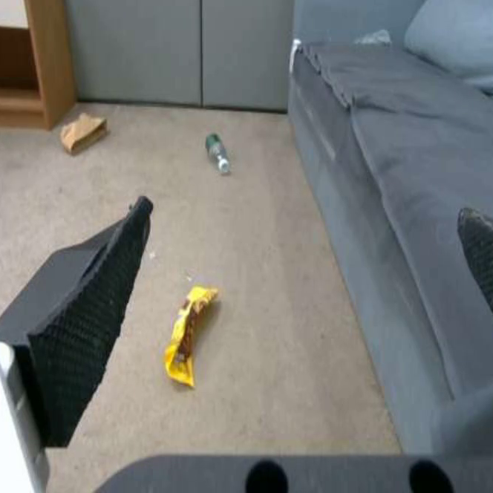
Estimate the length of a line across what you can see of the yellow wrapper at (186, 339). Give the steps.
True span ≈ 17.2 cm
Edge pixels: (176, 380), (200, 286)
Apparent span = √((200 - 176)² + (380 - 286)²) = 97 px
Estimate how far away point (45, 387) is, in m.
0.071
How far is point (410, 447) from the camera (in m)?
0.498
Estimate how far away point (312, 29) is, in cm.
141.2
